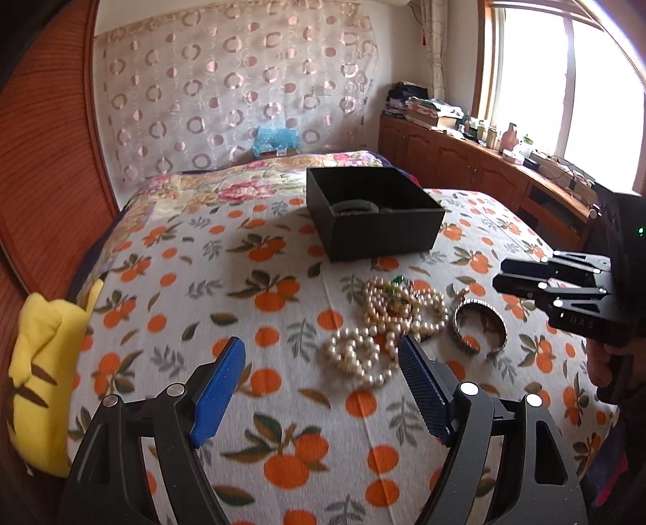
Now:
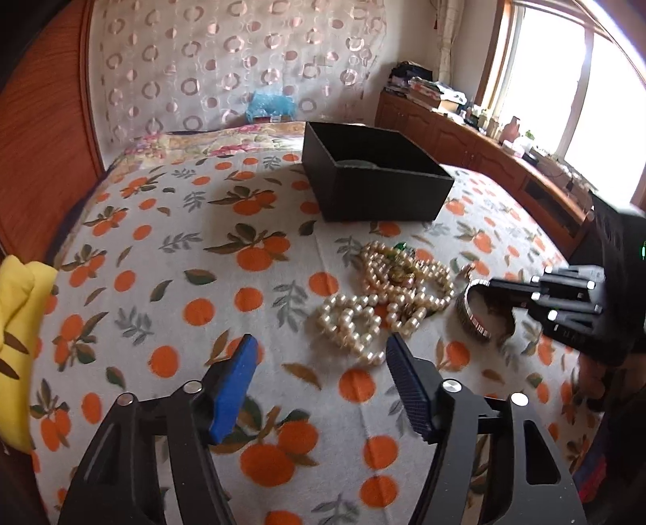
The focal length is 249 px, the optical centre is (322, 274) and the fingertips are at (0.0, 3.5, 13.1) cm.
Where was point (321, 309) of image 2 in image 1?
[328, 342]
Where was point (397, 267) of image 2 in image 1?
[394, 300]
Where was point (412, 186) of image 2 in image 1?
[406, 223]
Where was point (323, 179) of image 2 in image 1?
[325, 226]
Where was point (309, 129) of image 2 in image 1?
[310, 176]
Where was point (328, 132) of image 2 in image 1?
[328, 177]
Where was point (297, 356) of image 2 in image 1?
[310, 382]
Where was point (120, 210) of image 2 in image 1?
[144, 258]
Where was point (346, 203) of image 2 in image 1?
[346, 246]
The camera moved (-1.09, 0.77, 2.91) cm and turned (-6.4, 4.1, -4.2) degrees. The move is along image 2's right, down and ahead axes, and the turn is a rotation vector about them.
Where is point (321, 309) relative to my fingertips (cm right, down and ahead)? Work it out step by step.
Match in image 1: (328, 342)
Lens distortion: small
With the camera's turn undone = (328, 342) rotated by (6.4, -4.1, 4.2) degrees = (306, 313)
Disparity in x = 306 − 321 = -15 px
Pixels from centre = 306 − 322 = -16 px
Depth = (focal length × move right − pixels from centre × move ahead) ÷ disparity = (249 × (-1.09) − (-16) × 2.91) ÷ (-15) = (-271.41 − (-46.56)) ÷ (-15) = -224.85 ÷ (-15) = 15.0 cm
Right of the camera = (x − centre x) × depth ÷ focal length = (321 − 322) × 15.0 ÷ 249 = -0.1 cm
Down from the camera = (y − centre y) × depth ÷ focal length = (309 − 274) × 15.0 ÷ 249 = 2.1 cm
Offset = (right, down, depth) − fingertips = (-0.1, 2.1, 15.0) − (0.0, 3.5, 13.1) = (-0.1, -1.4, 1.9) cm
Would closing now pinch that exact spot? no
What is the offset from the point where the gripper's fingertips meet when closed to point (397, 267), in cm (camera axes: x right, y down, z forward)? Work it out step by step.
Match in image 1: (394, 300)
Lens distortion: small
With the camera's turn undone = (394, 300) rotated by (6.4, -4.1, 4.2) degrees = (374, 276)
Disparity in x = 374 − 397 = -23 px
Pixels from centre = 374 − 322 = 52 px
Depth = (focal length × move right − pixels from centre × move ahead) ÷ disparity = (249 × (-1.09) − 52 × 2.91) ÷ (-23) = (-271.41 − 151.32) ÷ (-23) = -422.73 ÷ (-23) = 18.4 cm
Right of the camera = (x − centre x) × depth ÷ focal length = (397 − 322) × 18.4 ÷ 249 = 5.5 cm
Down from the camera = (y − centre y) × depth ÷ focal length = (267 − 274) × 18.4 ÷ 249 = -0.5 cm
Offset = (right, down, depth) − fingertips = (5.5, -0.5, 18.4) − (0.0, 3.5, 13.1) = (5.5, -4.0, 5.3) cm
Would closing now pinch that exact spot? no
